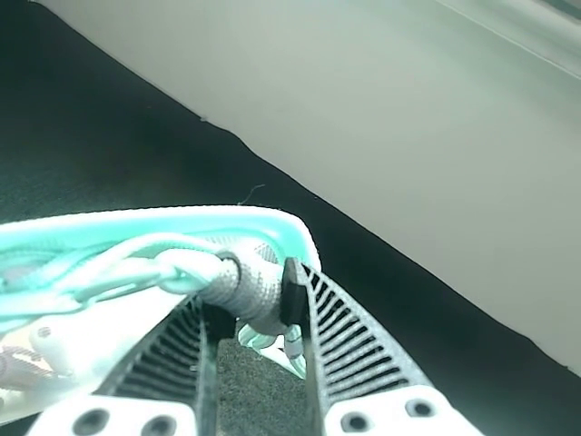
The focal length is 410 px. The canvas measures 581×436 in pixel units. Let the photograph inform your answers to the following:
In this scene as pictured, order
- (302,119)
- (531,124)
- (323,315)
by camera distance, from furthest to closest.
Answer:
(302,119)
(531,124)
(323,315)

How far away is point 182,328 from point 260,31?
1.181 ft

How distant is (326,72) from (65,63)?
0.31 meters

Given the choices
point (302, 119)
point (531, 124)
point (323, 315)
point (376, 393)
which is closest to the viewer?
point (376, 393)

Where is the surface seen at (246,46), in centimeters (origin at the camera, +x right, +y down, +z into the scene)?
(-4.0, -16.7, 41.7)

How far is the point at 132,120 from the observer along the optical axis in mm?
451

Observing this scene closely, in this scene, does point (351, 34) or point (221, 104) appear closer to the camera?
point (351, 34)

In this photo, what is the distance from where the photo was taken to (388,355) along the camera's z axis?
0.09 meters

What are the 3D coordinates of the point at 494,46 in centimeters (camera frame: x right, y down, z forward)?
(15.8, -12.6, 31.5)

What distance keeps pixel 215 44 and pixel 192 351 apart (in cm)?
40.0

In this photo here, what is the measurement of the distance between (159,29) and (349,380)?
469 millimetres

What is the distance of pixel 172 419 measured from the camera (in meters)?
0.07

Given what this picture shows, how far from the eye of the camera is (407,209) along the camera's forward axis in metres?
0.44

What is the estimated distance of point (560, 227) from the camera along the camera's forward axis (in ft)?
1.23

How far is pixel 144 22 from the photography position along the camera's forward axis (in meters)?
0.47

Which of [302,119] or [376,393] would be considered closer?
[376,393]

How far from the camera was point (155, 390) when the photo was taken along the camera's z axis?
8.6cm

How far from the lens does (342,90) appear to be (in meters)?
0.40

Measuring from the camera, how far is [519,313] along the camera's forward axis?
1.488 feet

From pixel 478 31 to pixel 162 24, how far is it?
0.32m

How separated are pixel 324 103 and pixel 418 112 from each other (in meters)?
0.09

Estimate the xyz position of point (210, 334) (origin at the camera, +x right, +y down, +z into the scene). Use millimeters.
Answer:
(-19, 31, 105)
